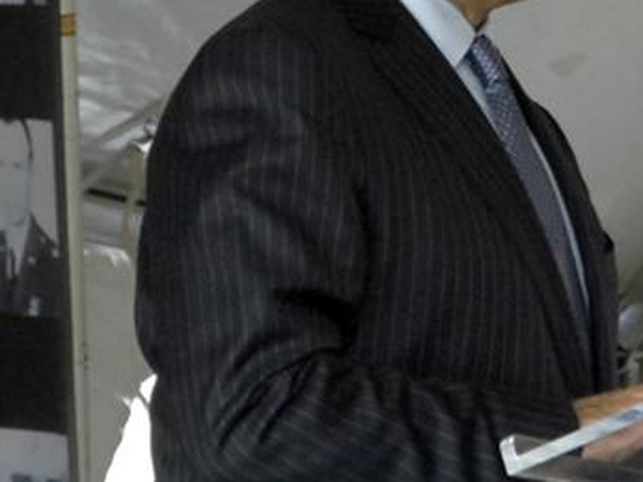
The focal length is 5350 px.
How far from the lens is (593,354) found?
5.05 metres

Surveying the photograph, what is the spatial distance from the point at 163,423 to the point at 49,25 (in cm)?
151

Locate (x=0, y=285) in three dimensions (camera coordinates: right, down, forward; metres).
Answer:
(-0.36, 0.05, 6.06)

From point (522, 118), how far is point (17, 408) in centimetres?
99

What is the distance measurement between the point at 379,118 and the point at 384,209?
136mm

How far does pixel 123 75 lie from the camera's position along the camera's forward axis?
8493 millimetres

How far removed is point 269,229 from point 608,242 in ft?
2.78

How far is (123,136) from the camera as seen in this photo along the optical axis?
8.45 metres

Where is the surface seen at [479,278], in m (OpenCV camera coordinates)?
(0.14, 0.03, 4.69)

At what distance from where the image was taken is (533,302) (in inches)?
188

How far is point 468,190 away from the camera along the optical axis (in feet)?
15.7

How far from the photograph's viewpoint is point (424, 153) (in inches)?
188

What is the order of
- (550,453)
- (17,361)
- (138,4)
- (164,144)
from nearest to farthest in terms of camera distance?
1. (550,453)
2. (164,144)
3. (17,361)
4. (138,4)

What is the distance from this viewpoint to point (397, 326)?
4645 millimetres

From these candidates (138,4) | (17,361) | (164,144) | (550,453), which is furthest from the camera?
(138,4)

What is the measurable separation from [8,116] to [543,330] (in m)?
1.46

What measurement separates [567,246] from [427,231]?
44 cm

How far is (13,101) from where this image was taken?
241 inches

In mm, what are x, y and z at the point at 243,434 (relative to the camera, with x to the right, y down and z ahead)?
(-65, 160, 4425)

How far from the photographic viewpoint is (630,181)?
8.91m

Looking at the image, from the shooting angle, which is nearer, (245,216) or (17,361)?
(245,216)

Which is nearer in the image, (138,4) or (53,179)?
(53,179)

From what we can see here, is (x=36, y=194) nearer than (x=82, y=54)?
Yes
